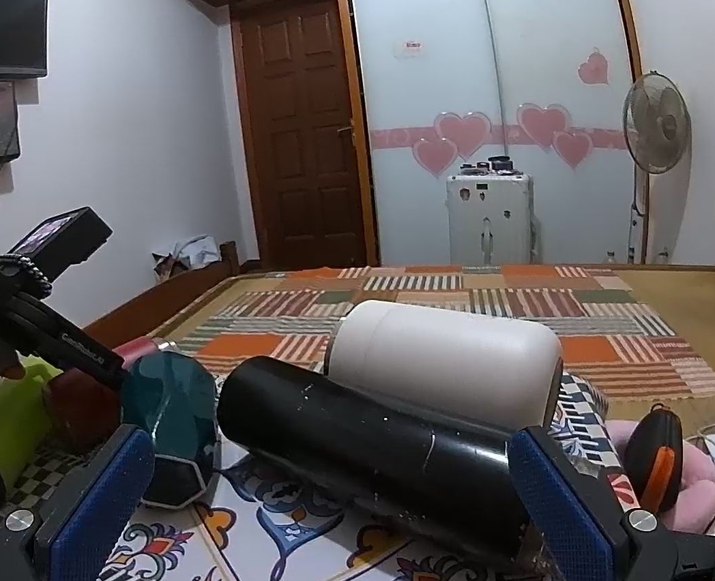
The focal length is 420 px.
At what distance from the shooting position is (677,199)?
5.013ft

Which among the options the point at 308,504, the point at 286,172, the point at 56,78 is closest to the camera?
the point at 308,504

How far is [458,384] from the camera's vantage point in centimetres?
20.8

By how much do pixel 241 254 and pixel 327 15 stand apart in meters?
1.805

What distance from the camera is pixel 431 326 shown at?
9.34 inches

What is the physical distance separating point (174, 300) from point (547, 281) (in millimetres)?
1062

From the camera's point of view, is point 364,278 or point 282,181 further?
point 282,181

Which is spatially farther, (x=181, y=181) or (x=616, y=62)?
(x=181, y=181)

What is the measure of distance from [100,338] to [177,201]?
4.992 ft

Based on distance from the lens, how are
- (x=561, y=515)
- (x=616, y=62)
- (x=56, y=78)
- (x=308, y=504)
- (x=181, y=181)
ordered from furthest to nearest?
(x=181, y=181) > (x=616, y=62) > (x=56, y=78) > (x=308, y=504) > (x=561, y=515)

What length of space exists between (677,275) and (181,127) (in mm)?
2474

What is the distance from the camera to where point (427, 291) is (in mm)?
1127

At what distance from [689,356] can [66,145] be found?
6.693 feet

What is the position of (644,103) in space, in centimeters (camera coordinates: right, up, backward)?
(114.8, 75.5, -126.8)

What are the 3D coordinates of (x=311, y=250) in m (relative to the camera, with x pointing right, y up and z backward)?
(-0.320, 0.280, -2.933)

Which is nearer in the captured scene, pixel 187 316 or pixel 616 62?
pixel 187 316

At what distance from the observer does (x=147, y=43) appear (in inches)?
69.09

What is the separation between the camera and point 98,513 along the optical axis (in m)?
0.071

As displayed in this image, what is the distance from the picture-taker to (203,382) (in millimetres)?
255

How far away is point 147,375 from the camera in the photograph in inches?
9.16

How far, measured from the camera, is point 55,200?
1.270 metres

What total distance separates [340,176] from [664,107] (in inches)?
78.78

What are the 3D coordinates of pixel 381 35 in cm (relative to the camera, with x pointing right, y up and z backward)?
(13.9, 130.1, -187.1)
